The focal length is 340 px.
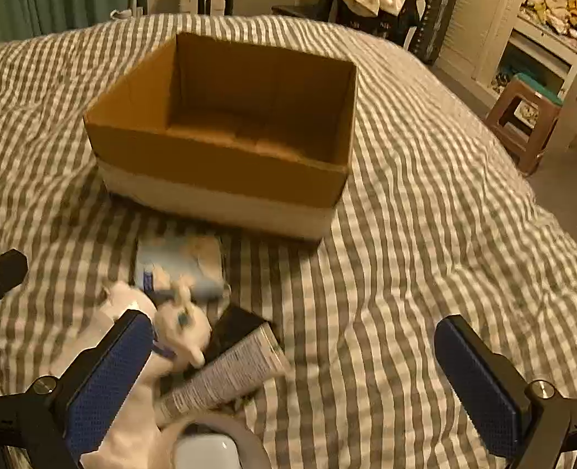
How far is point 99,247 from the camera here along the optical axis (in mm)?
270

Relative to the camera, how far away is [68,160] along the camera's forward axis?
0.333 meters

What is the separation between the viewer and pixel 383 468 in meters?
0.203

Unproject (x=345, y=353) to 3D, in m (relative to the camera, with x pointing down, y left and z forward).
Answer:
(0.094, -0.044, 0.255)

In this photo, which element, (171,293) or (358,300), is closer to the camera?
(171,293)

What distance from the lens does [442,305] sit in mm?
294

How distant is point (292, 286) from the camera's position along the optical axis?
292 millimetres

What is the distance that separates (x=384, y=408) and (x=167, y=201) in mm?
242

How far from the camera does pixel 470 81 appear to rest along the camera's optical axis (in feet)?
7.013

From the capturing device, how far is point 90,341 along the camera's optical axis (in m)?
0.204

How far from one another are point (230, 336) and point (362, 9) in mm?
1374

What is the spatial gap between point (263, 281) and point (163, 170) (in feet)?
0.416

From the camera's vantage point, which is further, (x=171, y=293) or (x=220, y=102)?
(x=220, y=102)

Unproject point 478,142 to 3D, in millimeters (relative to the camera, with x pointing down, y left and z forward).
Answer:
(-139, -293, 451)

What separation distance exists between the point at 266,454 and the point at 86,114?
0.982 feet

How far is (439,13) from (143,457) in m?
2.832

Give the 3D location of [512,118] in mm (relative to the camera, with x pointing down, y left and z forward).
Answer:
(-696, -1375, 1670)

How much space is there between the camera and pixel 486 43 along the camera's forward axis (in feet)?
6.279

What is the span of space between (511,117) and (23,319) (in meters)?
2.280

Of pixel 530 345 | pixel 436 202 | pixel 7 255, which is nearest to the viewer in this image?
pixel 7 255

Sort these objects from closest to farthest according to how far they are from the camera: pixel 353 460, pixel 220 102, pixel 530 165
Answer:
pixel 353 460 → pixel 220 102 → pixel 530 165

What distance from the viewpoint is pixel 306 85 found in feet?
1.200

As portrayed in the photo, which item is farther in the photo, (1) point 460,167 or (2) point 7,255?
(1) point 460,167
